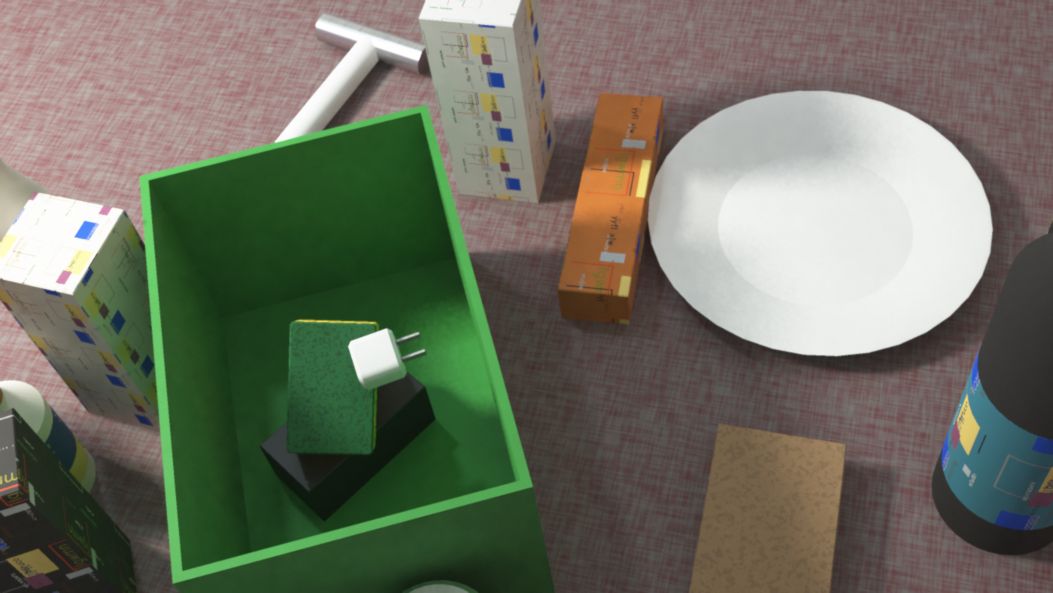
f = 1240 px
The picture puts the box at (x=492, y=94) at a depth of 0.912 m.
The estimated depth of the charger at (x=380, y=357) from the camera is 0.786 m.
Point (x=613, y=79) is at a depth of 1.080 m.
The vector from the charger at (x=380, y=357) to point (x=432, y=278) has a length of 0.194 m.
The camera is separated from the sponge at (x=328, y=390) by 0.810 m.
From the viewpoint of this photo, point (x=411, y=563) is 0.716 m away.
